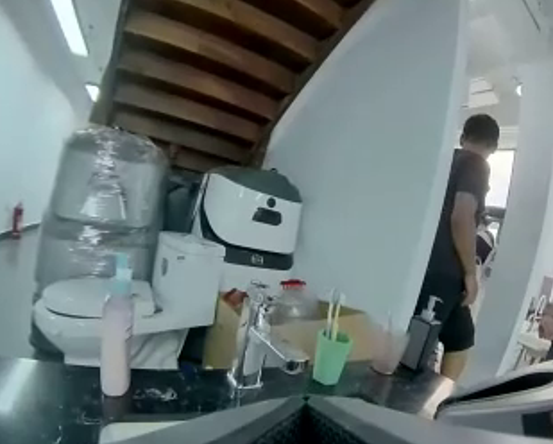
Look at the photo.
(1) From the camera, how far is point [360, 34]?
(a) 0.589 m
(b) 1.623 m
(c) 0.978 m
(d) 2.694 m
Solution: b
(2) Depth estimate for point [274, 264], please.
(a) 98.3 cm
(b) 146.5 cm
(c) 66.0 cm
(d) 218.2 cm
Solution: b
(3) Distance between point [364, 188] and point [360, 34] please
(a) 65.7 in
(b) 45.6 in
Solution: b
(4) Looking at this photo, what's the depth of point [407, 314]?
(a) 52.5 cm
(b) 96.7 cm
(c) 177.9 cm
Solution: b
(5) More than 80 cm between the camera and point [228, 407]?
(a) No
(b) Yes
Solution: a
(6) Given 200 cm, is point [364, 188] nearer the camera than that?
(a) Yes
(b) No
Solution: a
